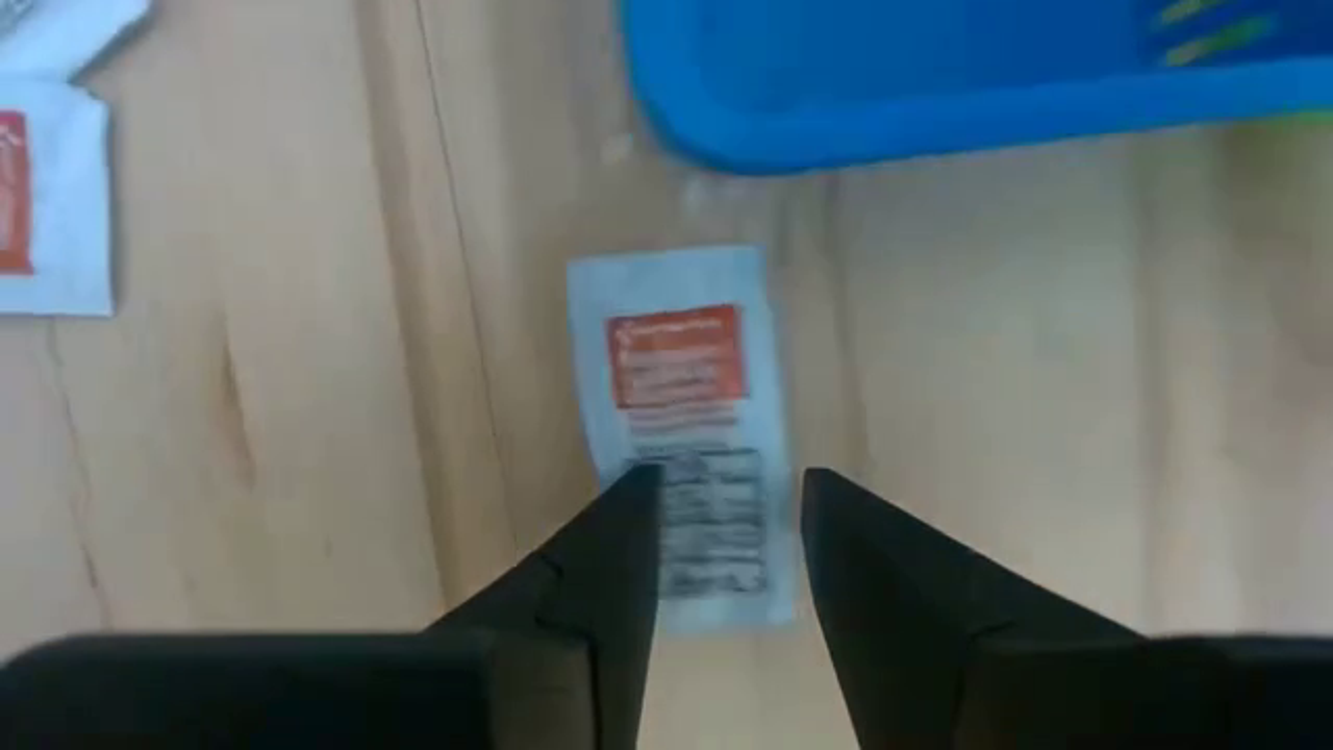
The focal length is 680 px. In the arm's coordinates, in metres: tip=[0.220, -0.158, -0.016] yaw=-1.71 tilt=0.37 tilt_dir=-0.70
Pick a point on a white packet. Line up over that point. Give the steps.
White packet: pixel (669, 309)
Spot straight below the gripper: (727, 490)
Error right in the picture ≈ -0.010 m
Error up in the picture ≈ 0.029 m
Picture right, in the arm's axes = (cos(yaw), sin(yaw)) = (cos(-1.71), sin(-1.71)) = (-0.139, -0.990)
Picture up, in the arm's axes = (-sin(yaw), cos(yaw)) = (0.990, -0.139)
Move = error right × picture right + error up × picture up = -0.010 × (-0.139, -0.990) + 0.029 × (0.990, -0.139) = (0.030, 0.006) m
Target = tip + move = (0.220, -0.158) + (0.030, 0.006) = (0.250, -0.152) m
Distance to move = √(0.030² + 0.006²) = 0.031 m
Lined up to begin with (within 0.02 m)? 0.031 ≥ 0.02, so no
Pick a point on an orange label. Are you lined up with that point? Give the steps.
Orange label: pixel (677, 365)
Spot straight below the gripper: (727, 490)
Error right in the picture ≈ -0.009 m
Error up in the picture ≈ 0.020 m
Picture right, in the arm's axes = (cos(yaw), sin(yaw)) = (cos(-1.71), sin(-1.71)) = (-0.139, -0.990)
Picture up, in the arm's axes = (-sin(yaw), cos(yaw)) = (0.990, -0.139)
Move = error right × picture right + error up × picture up = -0.009 × (-0.139, -0.990) + 0.020 × (0.990, -0.139) = (0.021, 0.006) m
Target = tip + move = (0.220, -0.158) + (0.021, 0.006) = (0.241, -0.152) m
Distance to move = √(0.021² + 0.006²) = 0.022 m
Lined up (within 0.02 m)? 0.022 ≥ 0.02, so no
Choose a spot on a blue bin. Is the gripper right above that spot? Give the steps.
Blue bin: pixel (784, 84)
Spot straight below the gripper: (727, 490)
Error right in the picture ≈ 0.007 m
Error up in the picture ≈ 0.065 m
Picture right, in the arm's axes = (cos(yaw), sin(yaw)) = (cos(-1.71), sin(-1.71)) = (-0.139, -0.990)
Picture up, in the arm's axes = (-sin(yaw), cos(yaw)) = (0.990, -0.139)
Move = error right × picture right + error up × picture up = 0.007 × (-0.139, -0.990) + 0.065 × (0.990, -0.139) = (0.063, -0.016) m
Target = tip + move = (0.220, -0.158) + (0.063, -0.016) = (0.283, -0.174) m
Distance to move = √(0.063² + (-0.016)²) = 0.065 m
Lined up (within 0.02 m)? 0.065 ≥ 0.02, so no
